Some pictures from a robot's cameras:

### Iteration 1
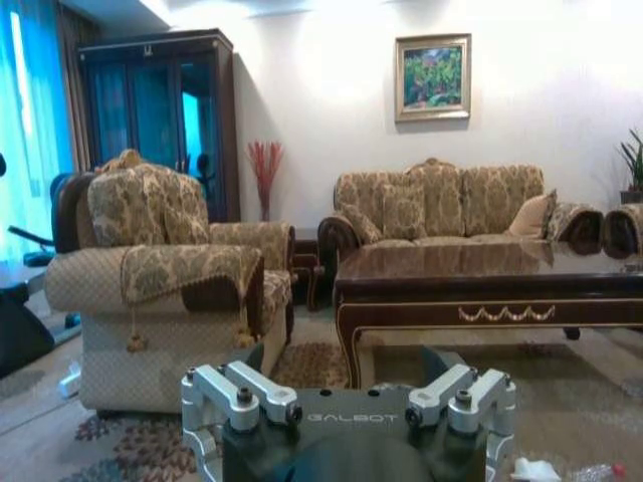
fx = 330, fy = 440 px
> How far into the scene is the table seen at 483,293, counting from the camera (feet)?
approximately 5.2ft
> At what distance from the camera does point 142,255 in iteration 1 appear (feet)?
approximately 4.8ft

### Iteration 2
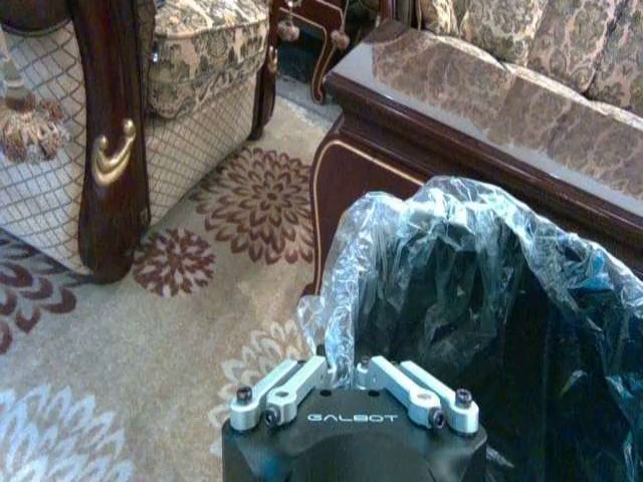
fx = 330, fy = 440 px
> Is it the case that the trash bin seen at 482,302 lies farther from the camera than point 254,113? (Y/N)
N
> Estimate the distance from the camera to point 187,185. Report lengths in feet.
approximately 3.3ft

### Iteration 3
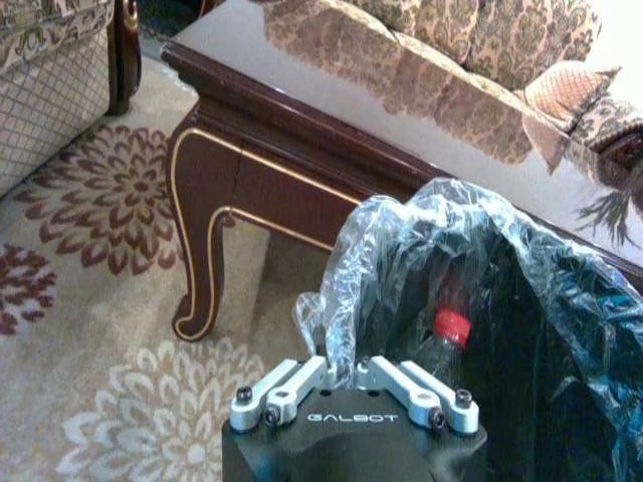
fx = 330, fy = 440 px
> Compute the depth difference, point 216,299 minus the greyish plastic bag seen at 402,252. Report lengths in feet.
approximately 1.6ft

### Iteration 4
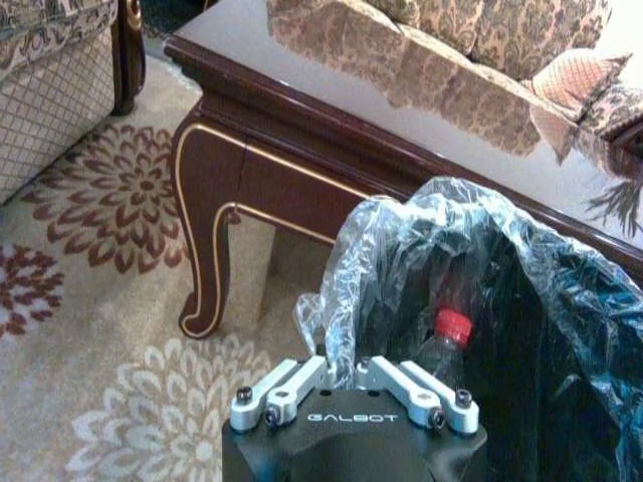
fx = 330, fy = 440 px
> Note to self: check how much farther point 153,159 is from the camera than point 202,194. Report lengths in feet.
approximately 1.7ft
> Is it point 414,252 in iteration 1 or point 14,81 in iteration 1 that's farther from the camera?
point 14,81 in iteration 1
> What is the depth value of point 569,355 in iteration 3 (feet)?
approximately 0.8ft
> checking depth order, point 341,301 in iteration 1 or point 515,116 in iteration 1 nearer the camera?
point 341,301 in iteration 1
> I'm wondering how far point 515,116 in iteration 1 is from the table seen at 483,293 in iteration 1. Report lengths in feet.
approximately 8.1ft
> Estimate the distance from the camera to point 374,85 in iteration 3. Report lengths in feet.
approximately 2.3ft
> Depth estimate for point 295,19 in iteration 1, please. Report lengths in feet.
approximately 11.5ft
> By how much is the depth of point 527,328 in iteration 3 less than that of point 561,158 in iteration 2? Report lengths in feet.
1.3ft
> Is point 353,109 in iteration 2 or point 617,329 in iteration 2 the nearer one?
point 617,329 in iteration 2
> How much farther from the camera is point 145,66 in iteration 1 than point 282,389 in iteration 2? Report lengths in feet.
10.5ft
